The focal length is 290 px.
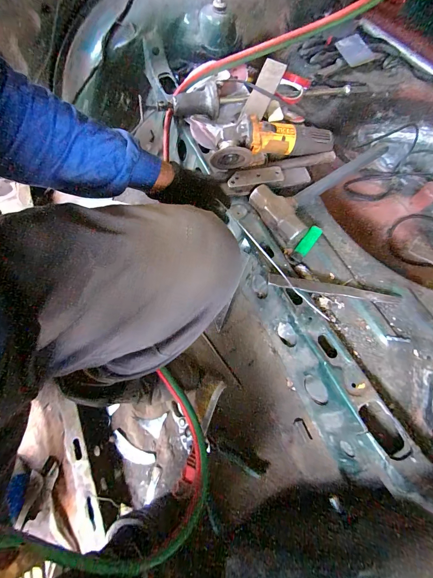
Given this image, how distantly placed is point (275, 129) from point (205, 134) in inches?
6.41

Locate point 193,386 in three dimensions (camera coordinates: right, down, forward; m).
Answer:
(-0.054, 0.206, 0.653)

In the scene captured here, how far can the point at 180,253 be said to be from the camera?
31.2cm

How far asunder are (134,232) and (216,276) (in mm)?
101

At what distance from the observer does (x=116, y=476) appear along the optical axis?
643 mm

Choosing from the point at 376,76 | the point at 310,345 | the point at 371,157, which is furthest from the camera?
the point at 376,76

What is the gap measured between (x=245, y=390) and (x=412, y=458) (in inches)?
11.83

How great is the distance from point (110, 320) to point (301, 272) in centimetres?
35.7

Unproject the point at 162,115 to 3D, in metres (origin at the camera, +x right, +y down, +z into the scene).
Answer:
(-0.153, -0.479, 0.742)

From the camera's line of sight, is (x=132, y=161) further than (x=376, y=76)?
No

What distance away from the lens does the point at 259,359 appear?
24.25 inches

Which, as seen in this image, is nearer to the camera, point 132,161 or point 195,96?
point 132,161

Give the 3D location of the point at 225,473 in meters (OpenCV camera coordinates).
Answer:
(0.013, 0.344, 0.584)

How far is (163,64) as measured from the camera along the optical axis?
732mm

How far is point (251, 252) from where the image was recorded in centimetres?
55.4

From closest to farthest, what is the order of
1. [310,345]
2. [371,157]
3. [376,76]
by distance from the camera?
[310,345], [371,157], [376,76]

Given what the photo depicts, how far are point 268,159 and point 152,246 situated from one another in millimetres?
452

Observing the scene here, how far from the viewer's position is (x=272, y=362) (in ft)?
1.923

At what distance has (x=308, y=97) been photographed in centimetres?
71.2

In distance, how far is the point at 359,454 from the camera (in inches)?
17.82

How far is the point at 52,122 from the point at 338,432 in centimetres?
60.0

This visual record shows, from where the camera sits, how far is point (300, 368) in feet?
1.734

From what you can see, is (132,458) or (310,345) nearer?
(310,345)
